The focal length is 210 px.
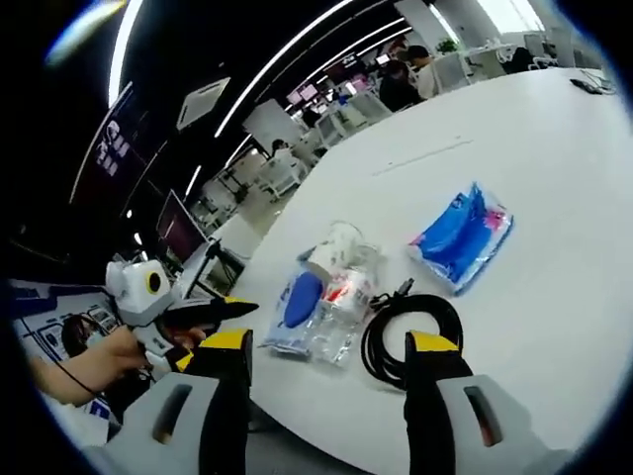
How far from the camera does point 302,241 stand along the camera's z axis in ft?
1.771

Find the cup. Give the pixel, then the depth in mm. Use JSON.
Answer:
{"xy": [331, 252], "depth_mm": 300}

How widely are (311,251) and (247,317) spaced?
9.19 inches

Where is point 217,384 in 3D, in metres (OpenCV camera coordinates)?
(-0.037, 0.049, 0.051)

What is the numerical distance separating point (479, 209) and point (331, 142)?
294.3cm

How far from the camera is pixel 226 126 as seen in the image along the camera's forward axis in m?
4.395

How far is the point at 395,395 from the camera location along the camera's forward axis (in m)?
0.161

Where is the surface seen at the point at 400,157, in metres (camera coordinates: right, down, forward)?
(0.200, -0.224, 0.504)

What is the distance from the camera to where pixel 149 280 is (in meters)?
0.173

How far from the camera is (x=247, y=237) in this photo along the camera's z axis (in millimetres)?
2136

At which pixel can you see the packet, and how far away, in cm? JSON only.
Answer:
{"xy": [297, 302], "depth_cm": 35.9}

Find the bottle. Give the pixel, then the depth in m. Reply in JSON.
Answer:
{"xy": [341, 302], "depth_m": 0.237}

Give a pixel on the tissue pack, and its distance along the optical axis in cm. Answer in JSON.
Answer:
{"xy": [463, 236], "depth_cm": 21.6}

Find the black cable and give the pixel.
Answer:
[450, 317]

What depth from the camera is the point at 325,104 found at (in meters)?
3.124

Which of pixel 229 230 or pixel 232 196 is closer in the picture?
pixel 229 230

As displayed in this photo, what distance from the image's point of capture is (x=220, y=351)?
74 millimetres

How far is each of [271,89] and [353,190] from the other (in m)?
5.743

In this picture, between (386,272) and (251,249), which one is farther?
(251,249)

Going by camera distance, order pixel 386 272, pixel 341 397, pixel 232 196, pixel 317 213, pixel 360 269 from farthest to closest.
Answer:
pixel 232 196
pixel 317 213
pixel 386 272
pixel 360 269
pixel 341 397

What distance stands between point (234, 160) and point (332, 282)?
553.4 cm

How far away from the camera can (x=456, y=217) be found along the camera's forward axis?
0.249 meters
